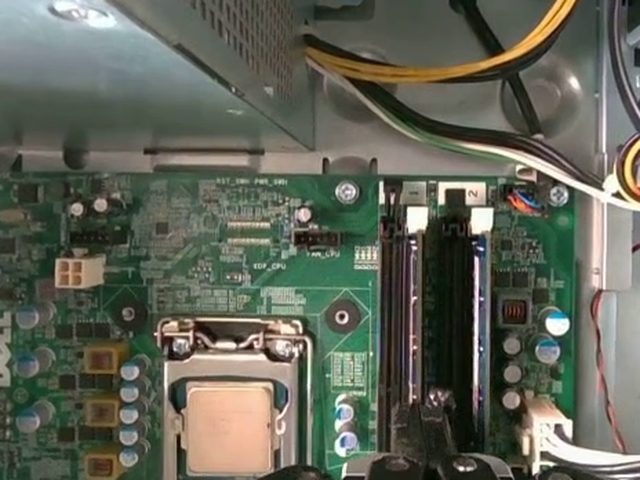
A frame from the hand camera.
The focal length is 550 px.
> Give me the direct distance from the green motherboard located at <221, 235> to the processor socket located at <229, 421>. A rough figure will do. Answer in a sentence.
A string stretched from the green motherboard located at <221, 235> to the processor socket located at <229, 421> would measure 6 centimeters.
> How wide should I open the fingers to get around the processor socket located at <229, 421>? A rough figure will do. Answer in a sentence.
The estimated width of the processor socket located at <229, 421> is 3 centimeters.
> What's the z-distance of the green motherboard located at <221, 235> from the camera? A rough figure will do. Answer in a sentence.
The camera sees the green motherboard located at <221, 235> at a depth of 19 centimeters.
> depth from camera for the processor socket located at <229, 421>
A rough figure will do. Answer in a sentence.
The distance between the lens and the processor socket located at <229, 421> is 18 centimeters.
